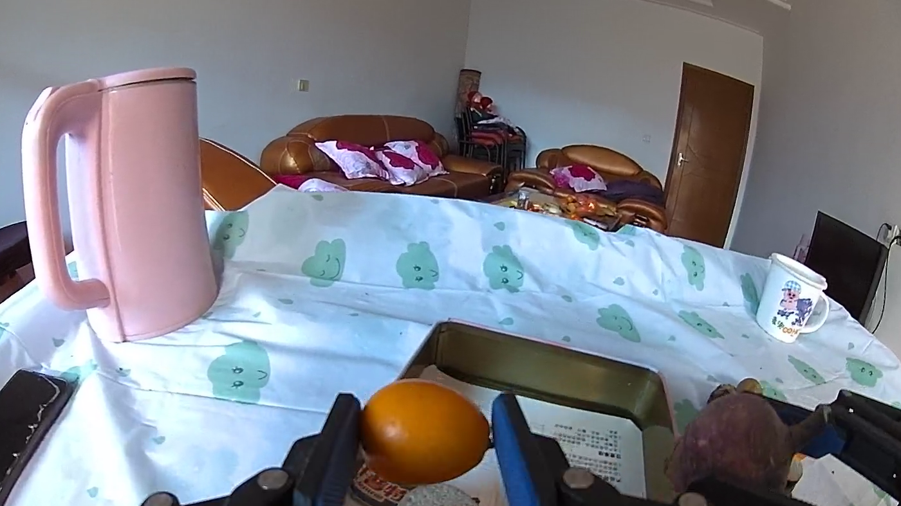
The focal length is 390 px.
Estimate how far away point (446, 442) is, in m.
0.106
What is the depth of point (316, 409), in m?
0.227
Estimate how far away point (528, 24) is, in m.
3.669
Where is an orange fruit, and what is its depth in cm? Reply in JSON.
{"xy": [424, 432], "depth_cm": 10.6}
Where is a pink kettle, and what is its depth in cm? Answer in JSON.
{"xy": [145, 281], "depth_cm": 25.6}
